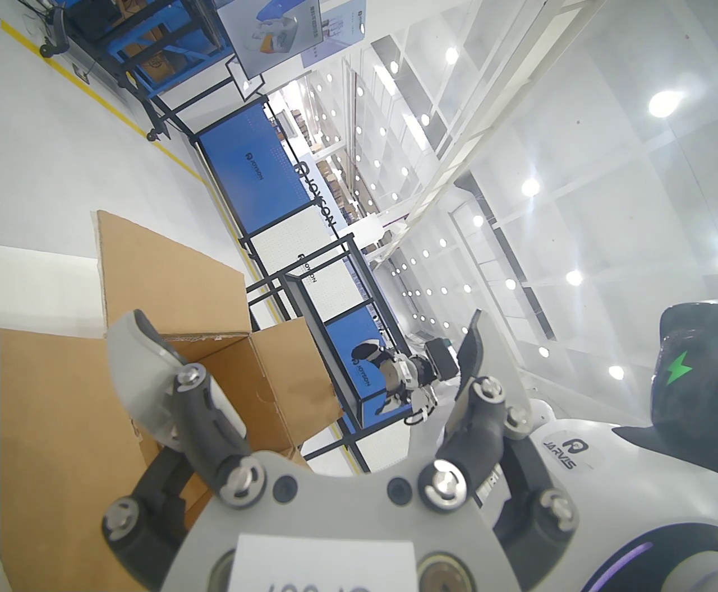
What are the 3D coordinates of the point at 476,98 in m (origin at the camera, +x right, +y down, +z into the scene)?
(2.242, -3.402, 4.327)

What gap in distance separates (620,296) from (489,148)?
344.0 cm

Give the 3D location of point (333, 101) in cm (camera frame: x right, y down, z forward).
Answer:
(-20.4, -421.6, 555.3)

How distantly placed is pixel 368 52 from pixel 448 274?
16.576 ft

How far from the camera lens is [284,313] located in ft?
10.786

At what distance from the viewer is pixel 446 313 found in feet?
23.474

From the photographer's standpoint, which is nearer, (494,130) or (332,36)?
(332,36)

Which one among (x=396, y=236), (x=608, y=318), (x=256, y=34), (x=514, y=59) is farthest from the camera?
(x=396, y=236)

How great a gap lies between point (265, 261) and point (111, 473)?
3.287 metres

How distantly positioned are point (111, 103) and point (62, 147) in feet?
3.167

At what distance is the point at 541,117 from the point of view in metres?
4.003

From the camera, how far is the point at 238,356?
1.668 feet

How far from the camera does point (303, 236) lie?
3265 mm

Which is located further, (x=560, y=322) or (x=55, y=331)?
(x=560, y=322)

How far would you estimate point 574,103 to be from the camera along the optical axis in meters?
3.585

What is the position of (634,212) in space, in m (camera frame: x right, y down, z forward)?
(4.340, -1.314, 3.681)

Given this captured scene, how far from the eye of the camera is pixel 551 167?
4260 millimetres

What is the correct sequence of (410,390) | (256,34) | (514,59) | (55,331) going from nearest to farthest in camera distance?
(55,331) < (410,390) < (256,34) < (514,59)

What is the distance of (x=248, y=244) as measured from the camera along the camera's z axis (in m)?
3.256

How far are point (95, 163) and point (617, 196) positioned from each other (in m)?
6.150

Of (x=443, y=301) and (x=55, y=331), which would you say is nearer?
(x=55, y=331)

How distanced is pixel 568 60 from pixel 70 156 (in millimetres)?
5664

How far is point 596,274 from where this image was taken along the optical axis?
442.8 centimetres
